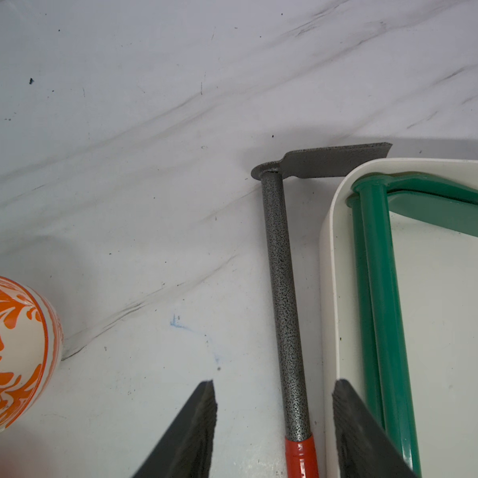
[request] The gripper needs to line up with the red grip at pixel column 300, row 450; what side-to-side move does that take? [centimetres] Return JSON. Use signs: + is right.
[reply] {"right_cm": 3.2}
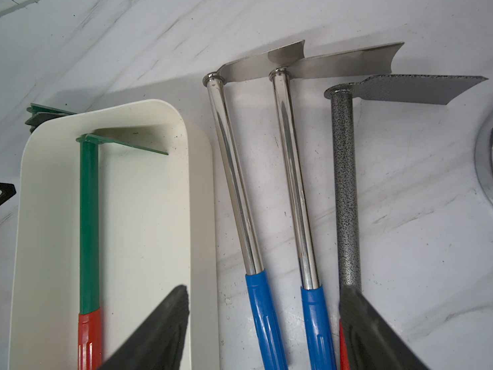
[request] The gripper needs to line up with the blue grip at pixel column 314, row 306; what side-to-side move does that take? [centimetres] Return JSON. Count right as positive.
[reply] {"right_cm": 5.2}
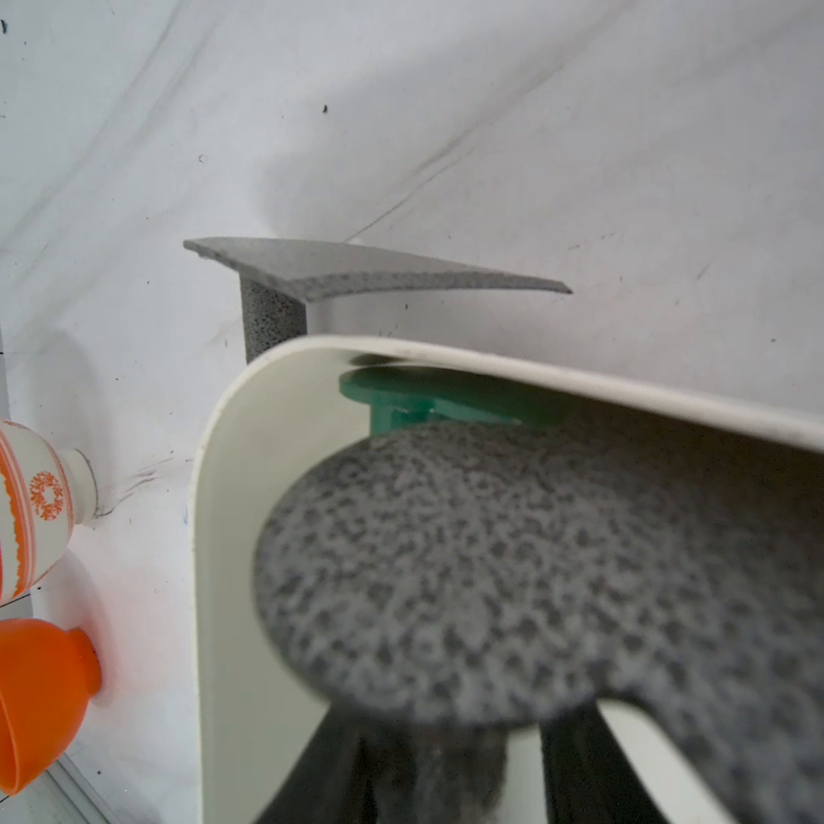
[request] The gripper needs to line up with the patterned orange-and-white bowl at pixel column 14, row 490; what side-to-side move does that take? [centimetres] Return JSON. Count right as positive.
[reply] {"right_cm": -25.5}
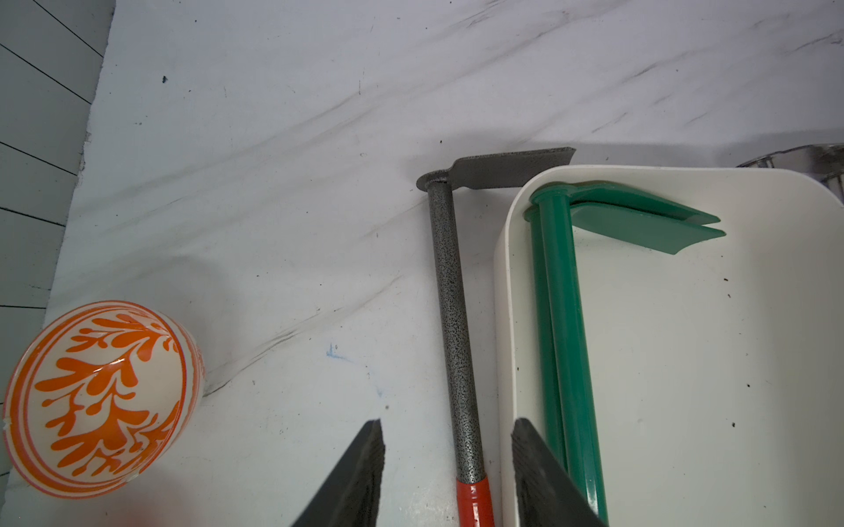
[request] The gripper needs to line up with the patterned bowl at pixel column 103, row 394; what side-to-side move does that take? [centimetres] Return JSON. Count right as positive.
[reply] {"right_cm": -24.7}
